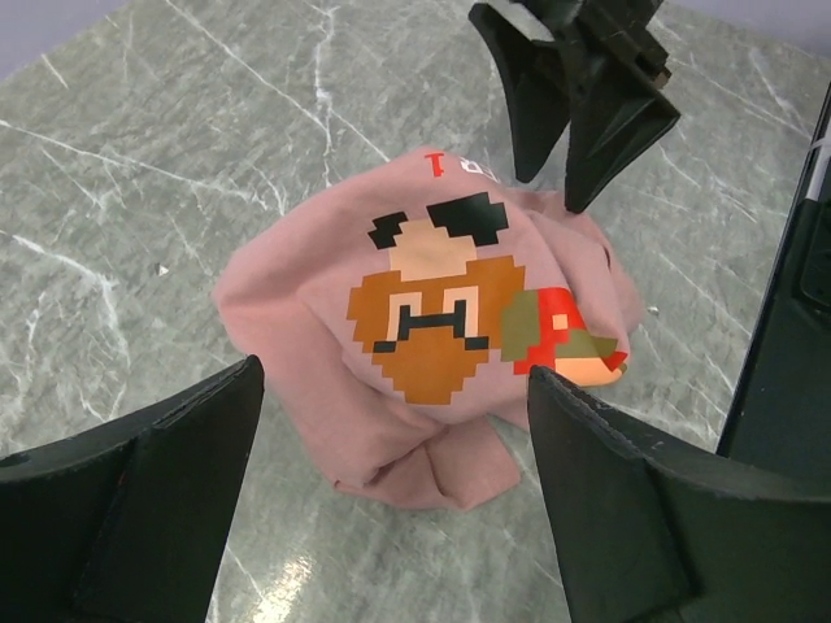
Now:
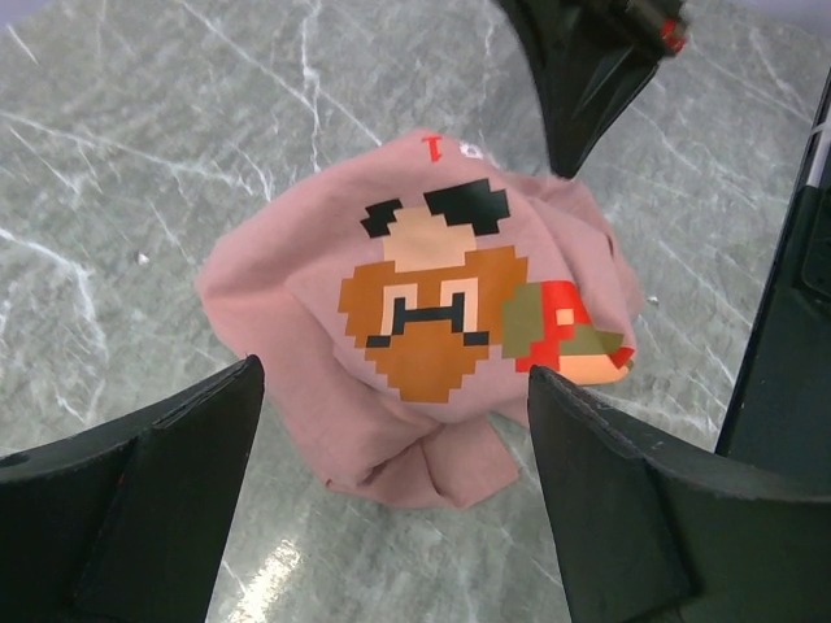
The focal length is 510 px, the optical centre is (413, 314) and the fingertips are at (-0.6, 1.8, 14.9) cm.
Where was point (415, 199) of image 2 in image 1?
[418, 211]
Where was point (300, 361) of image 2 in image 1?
[310, 366]
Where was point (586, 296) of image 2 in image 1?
[581, 303]
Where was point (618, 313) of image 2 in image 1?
[613, 320]
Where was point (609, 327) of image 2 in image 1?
[604, 333]
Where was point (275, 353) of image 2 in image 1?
[287, 359]
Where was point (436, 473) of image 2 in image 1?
[441, 475]
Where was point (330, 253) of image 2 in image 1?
[339, 263]
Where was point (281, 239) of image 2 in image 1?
[293, 250]
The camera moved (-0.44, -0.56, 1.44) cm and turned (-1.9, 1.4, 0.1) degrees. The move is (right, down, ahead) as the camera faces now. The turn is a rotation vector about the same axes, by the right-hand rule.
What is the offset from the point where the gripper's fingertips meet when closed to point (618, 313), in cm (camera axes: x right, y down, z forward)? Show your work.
Match in image 1: (613, 320)
Lens distortion: small
With the camera's turn undone = (613, 320) rotated by (1.9, -1.4, -0.1) degrees = (599, 303)
Disparity in x = 599 − 618 = -19 px
Pixels from centre = 599 − 413 = 186 px
Depth = (focal length × move right − pixels from centre × move ahead) / disparity = (510 × (-0.44) − 186 × 1.44) / (-19) = (-224.4 − 267.84) / (-19) = -492.24 / (-19) = 25.9 cm
Right of the camera = (x − centre x) × depth / focal length = (618 − 413) × 25.9 / 510 = 10.4 cm
Down from the camera = (y − centre y) × depth / focal length = (313 − 314) × 25.9 / 510 = -0.1 cm
Offset = (right, down, depth) − fingertips = (10.4, -0.1, 25.9) − (-0.6, 1.8, 14.9) = (11.0, -1.9, 11.0) cm
Would closing now pinch that exact spot? no
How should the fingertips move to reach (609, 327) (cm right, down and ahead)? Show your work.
Match in image 1: (604, 333)
Lens distortion: small
With the camera's turn undone = (604, 333) rotated by (1.9, -1.4, -0.1) degrees = (590, 316)
Disparity in x = 590 − 609 = -19 px
Pixels from centre = 590 − 413 = 177 px
Depth = (focal length × move right − pixels from centre × move ahead) / disparity = (510 × (-0.44) − 177 × 1.44) / (-19) = (-224.4 − 254.88) / (-19) = -479.28 / (-19) = 25.2 cm
Right of the camera = (x − centre x) × depth / focal length = (609 − 413) × 25.2 / 510 = 9.7 cm
Down from the camera = (y − centre y) × depth / focal length = (327 − 314) × 25.2 / 510 = 0.6 cm
Offset = (right, down, depth) − fingertips = (9.7, 0.6, 25.2) − (-0.6, 1.8, 14.9) = (10.3, -1.2, 10.3) cm
Would closing now pinch that exact spot? no
